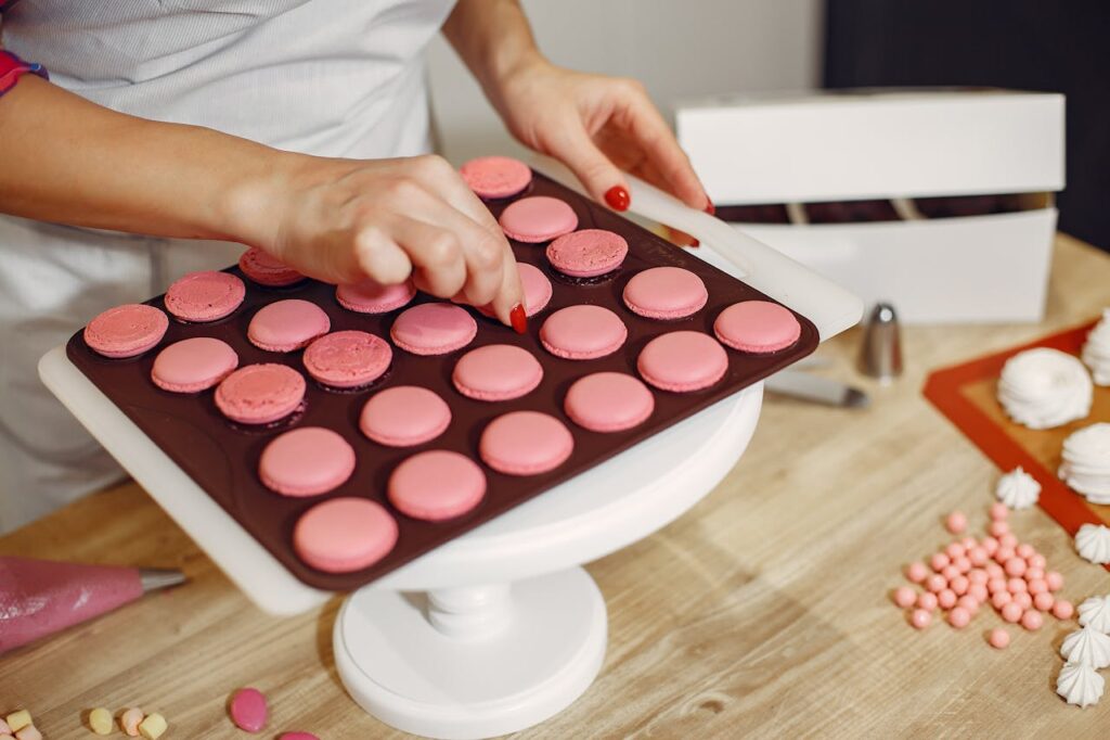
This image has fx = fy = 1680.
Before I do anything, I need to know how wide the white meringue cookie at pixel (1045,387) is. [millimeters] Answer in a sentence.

The real width of the white meringue cookie at pixel (1045,387) is roughly 52 mm.

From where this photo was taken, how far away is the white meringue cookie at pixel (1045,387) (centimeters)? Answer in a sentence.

Relative to the camera, the white meringue cookie at pixel (1045,387) sits at a depth of 91.2 cm.

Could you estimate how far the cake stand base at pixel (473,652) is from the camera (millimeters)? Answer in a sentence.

Looking through the camera, the cake stand base at pixel (473,652) is about 791 mm away.

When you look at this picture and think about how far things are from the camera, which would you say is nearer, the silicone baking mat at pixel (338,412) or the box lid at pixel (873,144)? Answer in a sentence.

Between the silicone baking mat at pixel (338,412) and the box lid at pixel (873,144), the one more in the foreground is the silicone baking mat.

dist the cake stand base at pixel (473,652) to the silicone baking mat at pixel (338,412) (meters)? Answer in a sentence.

The distance from the cake stand base at pixel (473,652) to the silicone baking mat at pixel (338,412) is 0.151 m.

